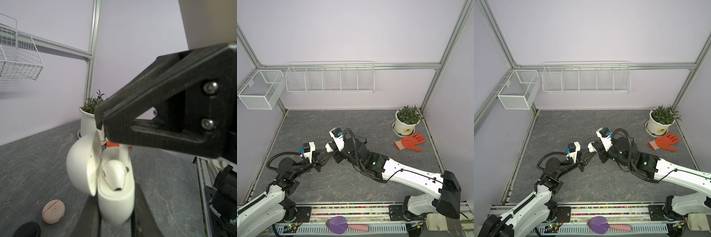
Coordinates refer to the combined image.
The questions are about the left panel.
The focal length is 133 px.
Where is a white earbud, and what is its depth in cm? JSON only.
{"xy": [114, 174], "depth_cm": 7.0}
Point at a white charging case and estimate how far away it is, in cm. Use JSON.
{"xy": [116, 207], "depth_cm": 6.5}
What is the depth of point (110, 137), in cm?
7.6
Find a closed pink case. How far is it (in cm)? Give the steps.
Position in the image: (53, 211)
Endpoints: (45, 205), (61, 218)
Span in the image = √((61 − 45)² + (218 − 205)²) = 21 px
True span ≈ 4.9 cm
Depth = focal length × true span ÷ span in the image = 133 × 4.9 ÷ 21 = 31.0 cm
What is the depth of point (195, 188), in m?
0.486
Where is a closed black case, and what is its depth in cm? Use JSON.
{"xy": [26, 228], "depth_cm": 27.0}
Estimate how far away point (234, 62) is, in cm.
6.9
